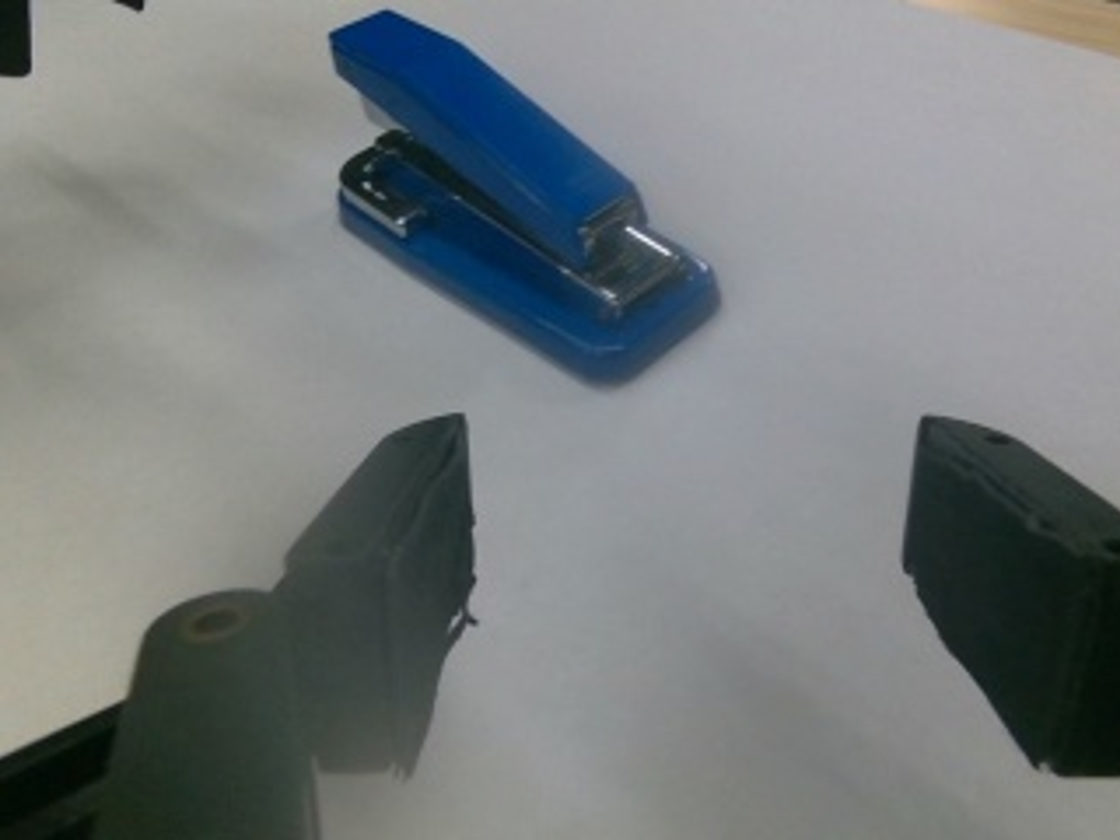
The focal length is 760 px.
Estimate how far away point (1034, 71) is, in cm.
28.7
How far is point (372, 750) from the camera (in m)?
0.069
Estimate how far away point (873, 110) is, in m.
0.278
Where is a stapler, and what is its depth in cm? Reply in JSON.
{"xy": [519, 194], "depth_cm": 19.3}
